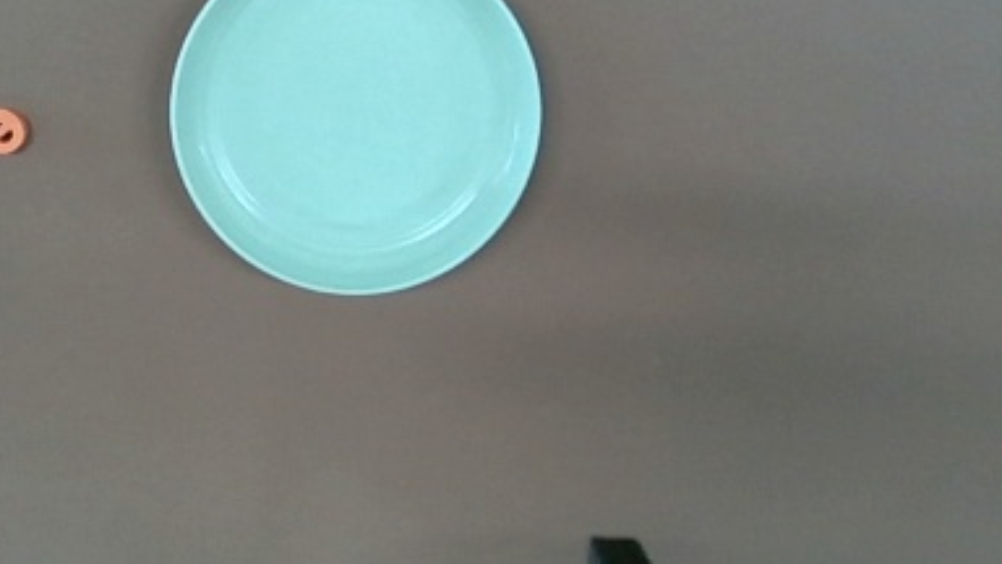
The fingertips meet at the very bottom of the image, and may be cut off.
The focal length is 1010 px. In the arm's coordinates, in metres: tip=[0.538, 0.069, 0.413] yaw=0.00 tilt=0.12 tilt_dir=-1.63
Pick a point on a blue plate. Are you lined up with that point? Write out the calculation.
Blue plate: pixel (356, 82)
Spot straight below the gripper: (344, 130)
Error right in the picture ≈ 0.007 m
Error up in the picture ≈ 0.027 m
Picture right, in the arm's axes = (cos(yaw), sin(yaw)) = (cos(0.00), sin(0.00)) = (1.000, 0.000)
Picture up, in the arm's axes = (-sin(yaw), cos(yaw)) = (0.000, 1.000)
Move = error right · picture right + error up · picture up = 0.007 · (1.000, 0.000) + 0.027 · (0.000, 1.000) = (0.007, 0.027) m
Target = tip + move = (0.538, 0.069) + (0.007, 0.027) = (0.545, 0.096) m
Distance to move = √(0.007² + 0.027²) = 0.028 m
Lined up (within 0.02 m)? 0.028 ≥ 0.02, so no
